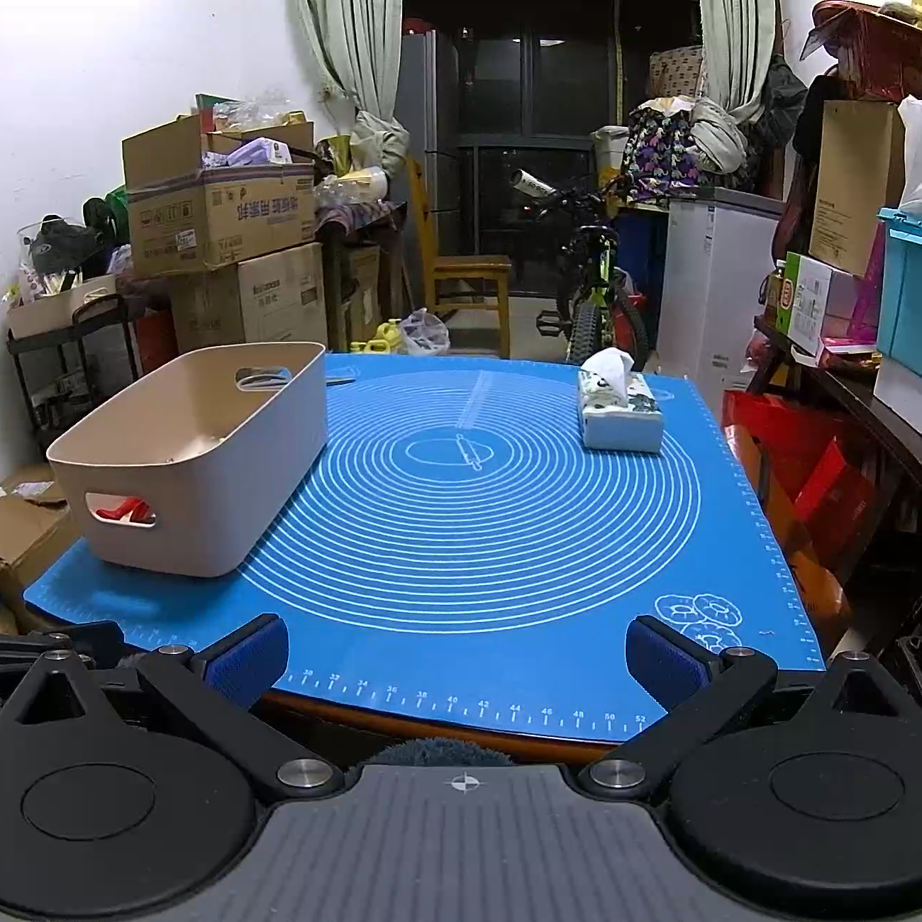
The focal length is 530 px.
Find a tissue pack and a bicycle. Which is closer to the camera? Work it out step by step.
Tissue pack: pixel (611, 424), depth ≈ 58.4 cm
Bicycle: pixel (596, 315), depth ≈ 112.4 cm
Compare the depths: 58.4 < 112.4
Closer: tissue pack
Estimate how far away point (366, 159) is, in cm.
178.2
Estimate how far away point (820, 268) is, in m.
0.917
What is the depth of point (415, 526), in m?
0.480
